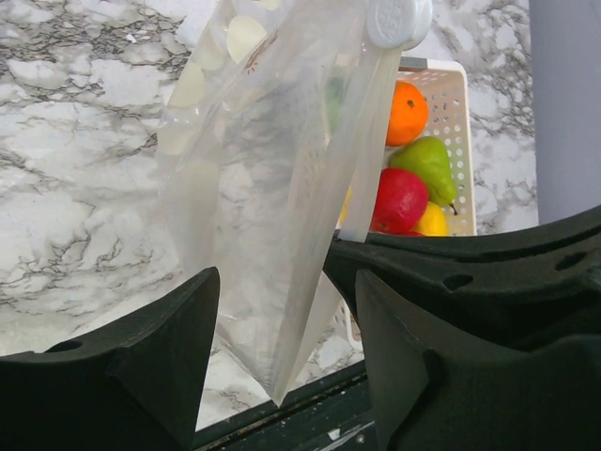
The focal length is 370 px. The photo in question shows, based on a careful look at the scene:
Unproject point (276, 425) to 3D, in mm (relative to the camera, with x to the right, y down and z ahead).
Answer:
(-32, 234, 438)

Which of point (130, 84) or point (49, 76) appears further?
point (130, 84)

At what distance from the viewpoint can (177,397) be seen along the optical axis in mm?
97

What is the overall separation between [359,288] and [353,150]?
51 mm

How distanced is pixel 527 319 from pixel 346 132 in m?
0.081

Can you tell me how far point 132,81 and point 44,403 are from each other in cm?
35.4

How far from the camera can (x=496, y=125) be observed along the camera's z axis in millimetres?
600

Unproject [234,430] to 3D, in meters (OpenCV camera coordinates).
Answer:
(-0.079, 0.227, 0.414)

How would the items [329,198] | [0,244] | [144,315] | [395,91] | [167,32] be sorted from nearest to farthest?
[144,315], [329,198], [0,244], [167,32], [395,91]

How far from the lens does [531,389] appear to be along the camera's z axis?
4.1cm

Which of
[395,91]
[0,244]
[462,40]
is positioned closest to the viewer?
[0,244]

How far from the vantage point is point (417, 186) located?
421mm

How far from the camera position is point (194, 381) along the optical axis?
0.113m

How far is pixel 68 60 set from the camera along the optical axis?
0.315 m

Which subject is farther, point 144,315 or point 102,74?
point 102,74

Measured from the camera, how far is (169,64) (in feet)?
1.164

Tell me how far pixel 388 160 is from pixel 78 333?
399mm

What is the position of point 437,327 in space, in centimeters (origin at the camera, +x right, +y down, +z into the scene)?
(3.1, 2.3, 8.6)

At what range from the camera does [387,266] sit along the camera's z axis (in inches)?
5.59

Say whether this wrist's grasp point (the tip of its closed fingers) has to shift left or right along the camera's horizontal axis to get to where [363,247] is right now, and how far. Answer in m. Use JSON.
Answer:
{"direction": "right", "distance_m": 0.033}

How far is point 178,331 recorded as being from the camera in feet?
0.323

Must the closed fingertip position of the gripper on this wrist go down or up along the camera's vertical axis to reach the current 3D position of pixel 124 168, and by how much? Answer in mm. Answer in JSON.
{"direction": "up", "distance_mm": 76}

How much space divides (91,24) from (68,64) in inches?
1.65

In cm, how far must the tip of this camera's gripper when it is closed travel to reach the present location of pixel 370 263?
3.4

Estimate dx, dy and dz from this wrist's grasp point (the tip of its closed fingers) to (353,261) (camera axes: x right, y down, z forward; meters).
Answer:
(0.028, -0.005, 0.009)

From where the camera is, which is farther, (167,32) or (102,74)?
(167,32)

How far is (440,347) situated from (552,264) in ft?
0.158
